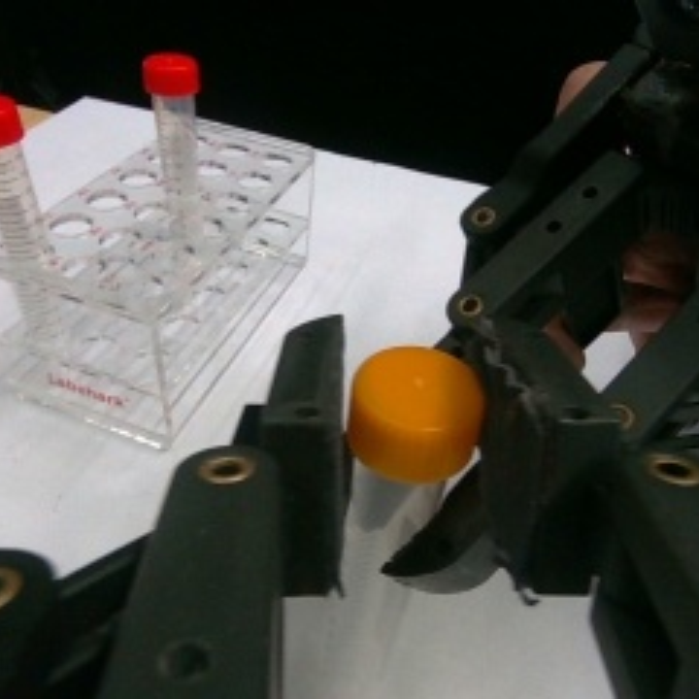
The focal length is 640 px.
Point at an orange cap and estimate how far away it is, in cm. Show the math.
Pixel: (417, 400)
Opposite edges: (415, 348), (415, 482)
Apparent size = 482 - 348 = 134 px
True size ≈ 2.1 cm
Distance from the camera = focal length · true size / apparent size = 640 · 2.1 / 134 = 10.0 cm
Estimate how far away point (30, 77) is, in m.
1.323
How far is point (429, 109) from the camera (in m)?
0.893
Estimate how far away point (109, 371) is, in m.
0.270
